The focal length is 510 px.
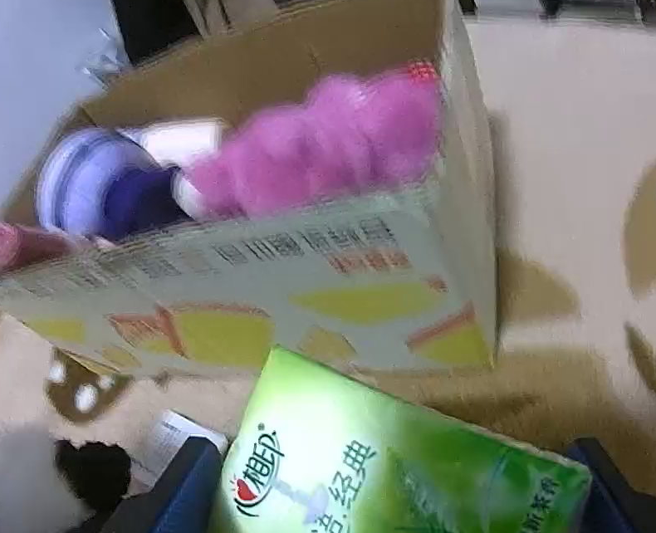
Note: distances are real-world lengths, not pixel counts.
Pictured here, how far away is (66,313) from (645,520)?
0.242 m

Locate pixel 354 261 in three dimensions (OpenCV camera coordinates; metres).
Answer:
(0.008, -0.002, 0.154)

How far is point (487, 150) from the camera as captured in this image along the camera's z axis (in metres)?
0.244

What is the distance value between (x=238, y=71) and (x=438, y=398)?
0.201 meters

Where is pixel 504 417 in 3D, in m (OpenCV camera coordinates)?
(0.069, 0.059, 0.188)

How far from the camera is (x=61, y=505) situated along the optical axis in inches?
5.77

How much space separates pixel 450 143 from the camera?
0.473 ft

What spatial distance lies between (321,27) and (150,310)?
0.158 m

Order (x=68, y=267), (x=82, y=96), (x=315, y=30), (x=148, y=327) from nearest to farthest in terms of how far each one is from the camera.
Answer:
(x=68, y=267) → (x=148, y=327) → (x=315, y=30) → (x=82, y=96)

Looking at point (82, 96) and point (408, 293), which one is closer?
point (408, 293)

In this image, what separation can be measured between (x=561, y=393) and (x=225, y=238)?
140 mm

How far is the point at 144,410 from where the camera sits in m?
0.270

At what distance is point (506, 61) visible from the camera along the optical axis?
1.178 ft

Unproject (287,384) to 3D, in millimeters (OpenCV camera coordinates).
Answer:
(-9, 25, 108)

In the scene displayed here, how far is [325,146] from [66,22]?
1282 millimetres

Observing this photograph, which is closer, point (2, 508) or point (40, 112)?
point (2, 508)

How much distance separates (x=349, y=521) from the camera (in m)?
0.089

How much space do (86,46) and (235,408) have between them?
126.3cm

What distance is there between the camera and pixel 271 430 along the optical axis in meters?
0.104

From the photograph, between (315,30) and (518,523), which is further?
(315,30)

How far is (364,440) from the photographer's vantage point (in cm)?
9.5

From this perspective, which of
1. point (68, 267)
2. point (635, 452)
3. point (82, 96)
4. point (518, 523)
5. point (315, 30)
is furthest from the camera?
point (82, 96)

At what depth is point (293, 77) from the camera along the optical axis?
10.50 inches
